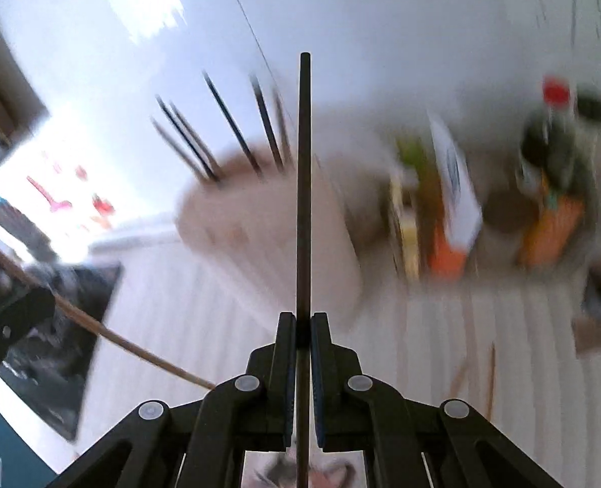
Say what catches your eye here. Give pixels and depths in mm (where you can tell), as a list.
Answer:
- striped cloth (506, 404): 278 mm
- dark chopstick (303, 182)

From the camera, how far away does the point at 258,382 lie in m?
0.077

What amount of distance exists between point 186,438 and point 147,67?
1.344 feet

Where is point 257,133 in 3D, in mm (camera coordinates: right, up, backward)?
(-58, 148, -398)

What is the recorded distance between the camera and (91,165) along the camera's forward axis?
479mm

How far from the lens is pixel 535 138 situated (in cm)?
25.2

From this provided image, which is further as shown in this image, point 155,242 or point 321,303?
point 155,242

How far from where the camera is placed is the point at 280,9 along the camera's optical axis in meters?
0.253

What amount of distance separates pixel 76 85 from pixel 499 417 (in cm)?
72.4

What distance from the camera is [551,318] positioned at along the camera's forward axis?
0.305 meters

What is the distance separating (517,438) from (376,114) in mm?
433

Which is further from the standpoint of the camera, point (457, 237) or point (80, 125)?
point (80, 125)

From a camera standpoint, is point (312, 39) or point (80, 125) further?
point (80, 125)

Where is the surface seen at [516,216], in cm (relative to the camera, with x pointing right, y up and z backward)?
(23.0, 2.8, -27.5)

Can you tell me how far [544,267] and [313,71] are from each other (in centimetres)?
39.9

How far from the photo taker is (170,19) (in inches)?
10.35

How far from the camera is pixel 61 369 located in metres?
0.523

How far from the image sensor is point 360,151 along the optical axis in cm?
34.0
